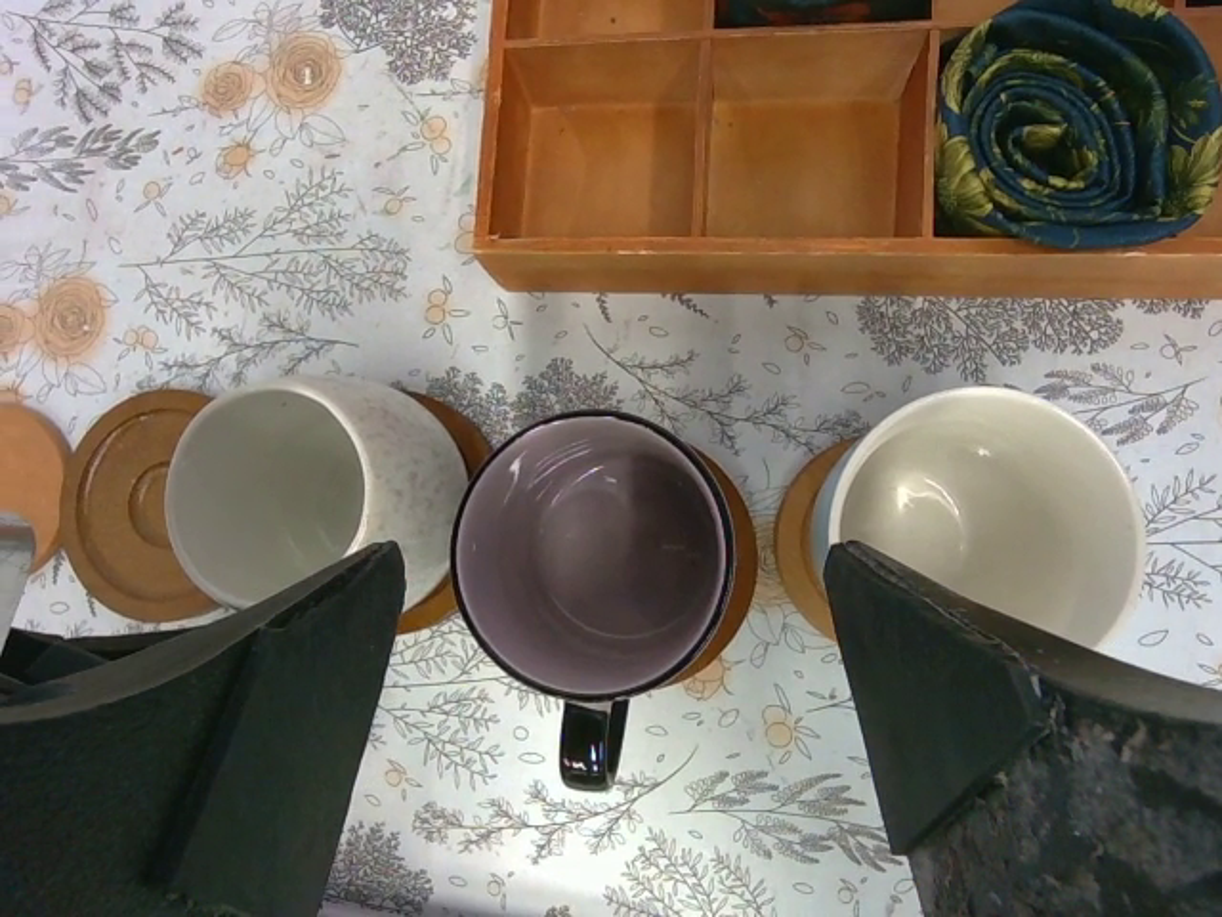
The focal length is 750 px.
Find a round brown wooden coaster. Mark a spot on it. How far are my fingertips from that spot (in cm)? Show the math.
Where the fingertips would meet: pixel (614, 560), depth: about 14.9 cm
Round brown wooden coaster: pixel (111, 501), depth: about 35.2 cm
Forward = object depth - fingertip depth = 35.2 - 14.9 = 20.3 cm
Right of the fingertips: about -24.0 cm
Down from the fingertips: about -0.2 cm
Straight-line distance = sqrt(forward^2 + right^2 + down^2) = sqrt(20.3^2 + (-24.0)^2 + (-0.2)^2) = 31.4 cm
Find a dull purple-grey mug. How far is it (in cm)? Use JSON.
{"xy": [592, 558], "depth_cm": 31.3}
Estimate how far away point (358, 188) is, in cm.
35.7
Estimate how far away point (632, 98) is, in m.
0.331
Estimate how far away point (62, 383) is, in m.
0.372
